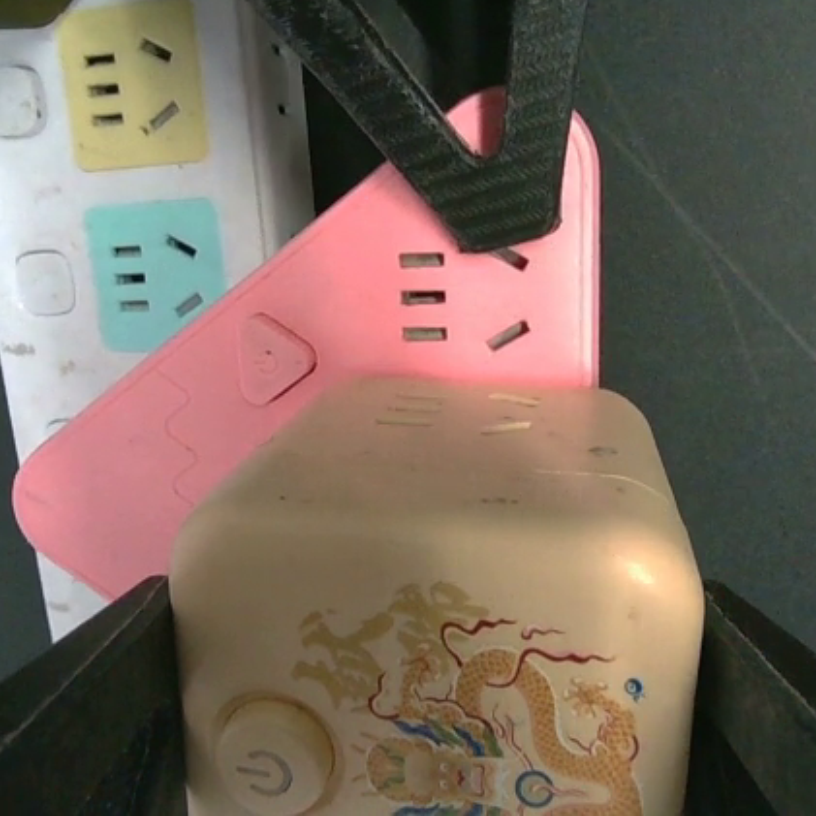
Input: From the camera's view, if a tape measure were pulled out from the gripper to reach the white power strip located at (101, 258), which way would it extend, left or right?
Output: left
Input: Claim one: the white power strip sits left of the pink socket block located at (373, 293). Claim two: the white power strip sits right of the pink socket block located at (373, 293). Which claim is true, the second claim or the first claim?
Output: the first claim
